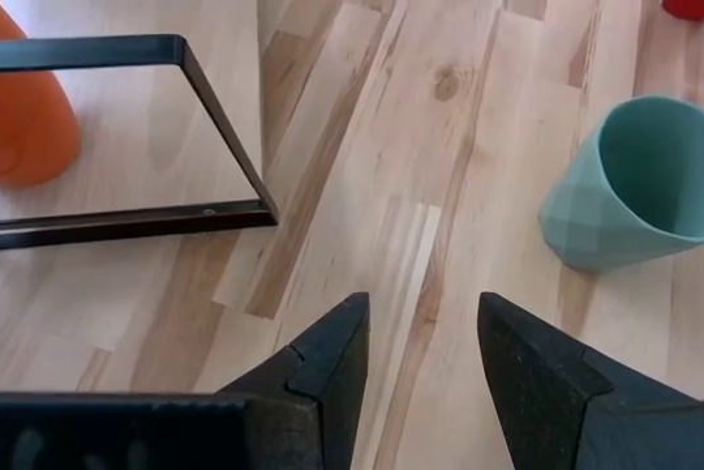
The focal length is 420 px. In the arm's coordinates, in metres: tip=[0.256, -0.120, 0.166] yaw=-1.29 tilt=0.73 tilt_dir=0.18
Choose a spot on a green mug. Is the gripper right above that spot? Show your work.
Green mug: at (653, 195)
Spot straight below the gripper: (384, 370)
Offset right in the picture ~ 0.181 m
Offset up in the picture ~ 0.111 m
Picture right, in the arm's axes = (cos(yaw), sin(yaw)) = (cos(-1.29), sin(-1.29)) = (0.277, -0.961)
Picture up, in the arm's axes = (-sin(yaw), cos(yaw)) = (0.961, 0.277)
Move = offset right * picture right + offset up * picture up = 0.181 * (0.277, -0.961) + 0.111 * (0.961, 0.277) = (0.157, -0.143) m
Target = tip + move = (0.256, -0.120) + (0.157, -0.143) = (0.413, -0.263) m
Distance to move = sqrt(0.157**2 + (-0.143)**2) = 0.212 m
Lined up (within 0.02 m)? 0.212 >= 0.02, so no
